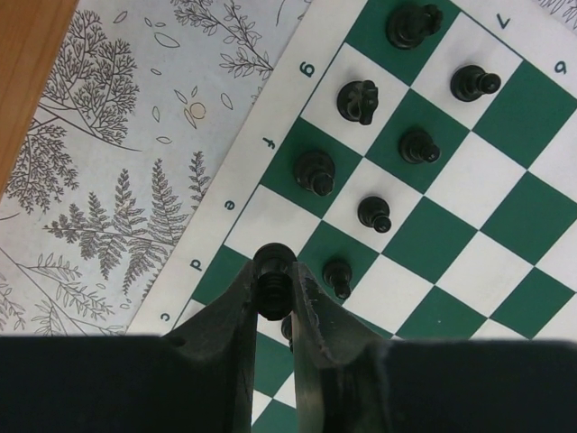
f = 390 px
Operator: Using depth, how far is point <177, 74> from point <503, 73>?
(A) 0.233 meters
(B) 0.094 meters
(C) 0.148 meters
(D) 0.366 meters
Robot: (C)
Operator: Tell me how far into the scene point <508, 61> sits, measured from the camera.
(A) 0.326 meters
(B) 0.097 meters
(C) 0.178 meters
Robot: (C)
Operator: What's the depth to point <256, 88>?
(A) 0.178 meters
(B) 0.110 meters
Robot: (A)
Operator: Is the distance from the camera to point <206, 349> smaller than the distance from the camera to point <503, 73>?
(A) Yes
(B) No
Robot: (A)
Operator: Calculate the distance from point <206, 349> to point <256, 88>.
(A) 0.137 meters
(B) 0.233 meters
Robot: (A)
